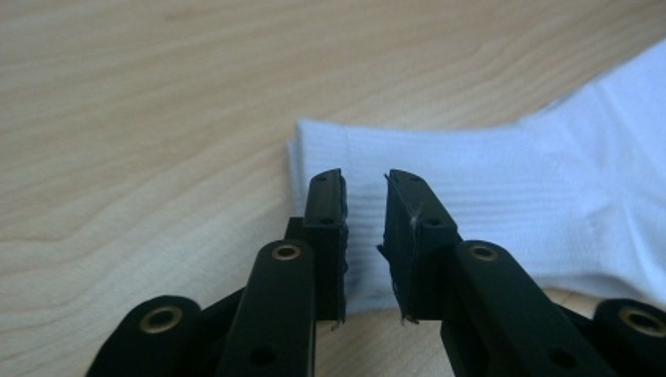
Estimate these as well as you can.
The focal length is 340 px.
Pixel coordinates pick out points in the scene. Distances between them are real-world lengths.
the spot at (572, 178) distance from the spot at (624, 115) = 2 inches.
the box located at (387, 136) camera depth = No box visible.
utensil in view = 0.
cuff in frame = 1.
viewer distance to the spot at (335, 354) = 5 inches.
